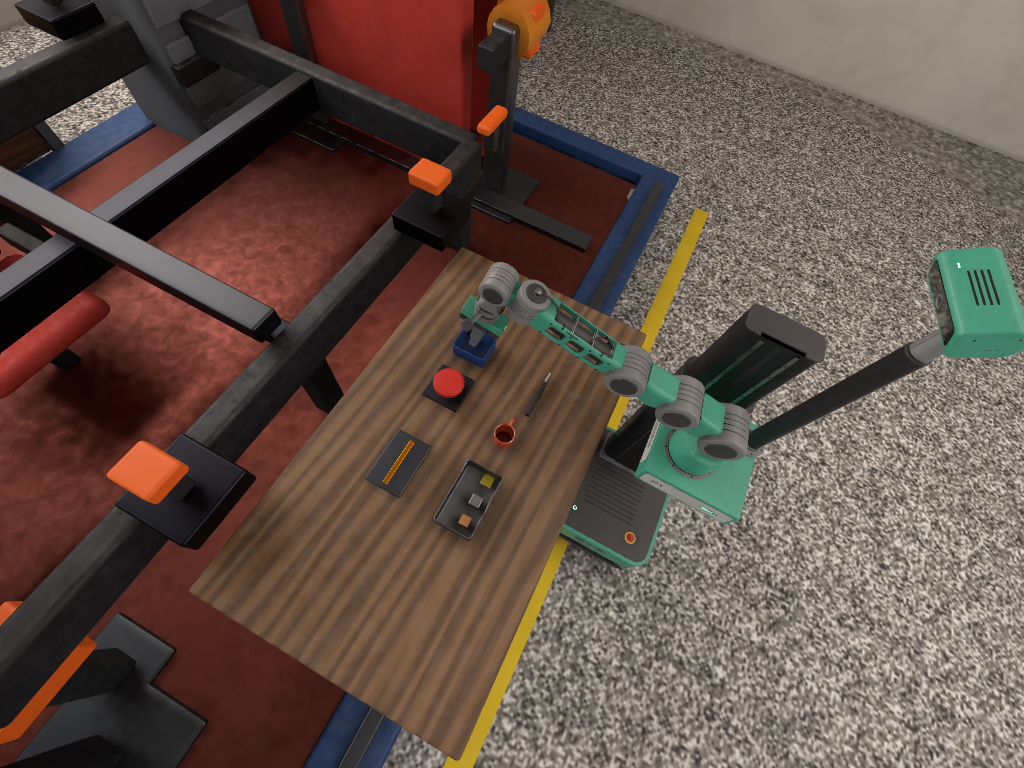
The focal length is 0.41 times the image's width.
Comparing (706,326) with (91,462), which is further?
(706,326)

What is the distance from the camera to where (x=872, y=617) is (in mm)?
2079

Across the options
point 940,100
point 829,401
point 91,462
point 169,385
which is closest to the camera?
point 829,401

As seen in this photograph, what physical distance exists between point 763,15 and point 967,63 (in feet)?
5.500

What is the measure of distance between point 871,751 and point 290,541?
2421 mm

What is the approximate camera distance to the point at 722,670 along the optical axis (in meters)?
1.910

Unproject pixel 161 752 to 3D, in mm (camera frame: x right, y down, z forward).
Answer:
(-1119, 1177, 1430)

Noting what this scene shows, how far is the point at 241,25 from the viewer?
2479mm

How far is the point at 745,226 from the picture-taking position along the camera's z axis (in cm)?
320.9

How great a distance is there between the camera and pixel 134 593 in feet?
5.354

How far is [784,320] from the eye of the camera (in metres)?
1.107

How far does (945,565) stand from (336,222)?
3654mm

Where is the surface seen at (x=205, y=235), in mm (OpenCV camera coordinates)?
(-1639, -794, 2394)

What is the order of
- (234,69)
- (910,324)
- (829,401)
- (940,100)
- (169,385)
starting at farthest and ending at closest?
(940,100) → (910,324) → (234,69) → (169,385) → (829,401)

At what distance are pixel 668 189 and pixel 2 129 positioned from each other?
338.1cm

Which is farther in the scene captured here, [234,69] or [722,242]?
[722,242]

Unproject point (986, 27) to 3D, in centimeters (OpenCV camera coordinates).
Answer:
(371.7, -279.3, 350.8)

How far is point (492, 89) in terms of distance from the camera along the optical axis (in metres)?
2.232

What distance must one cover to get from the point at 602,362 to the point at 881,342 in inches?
111.00

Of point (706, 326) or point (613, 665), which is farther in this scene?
point (706, 326)

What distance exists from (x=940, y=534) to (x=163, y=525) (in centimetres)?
331.5

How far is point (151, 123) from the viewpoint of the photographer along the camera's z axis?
270.9 centimetres

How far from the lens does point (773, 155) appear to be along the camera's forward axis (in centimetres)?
363.8
